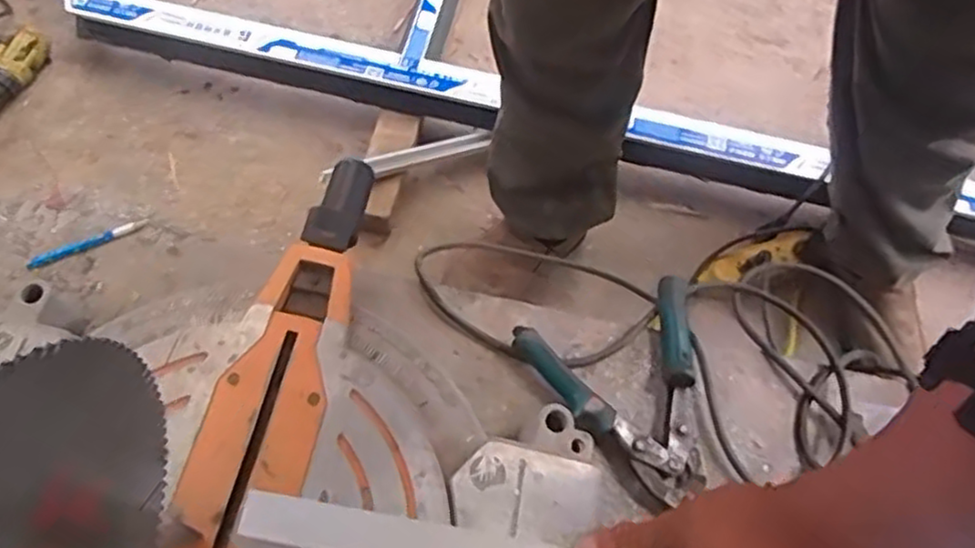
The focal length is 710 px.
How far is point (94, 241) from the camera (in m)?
0.635
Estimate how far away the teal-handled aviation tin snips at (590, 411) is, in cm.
57.7
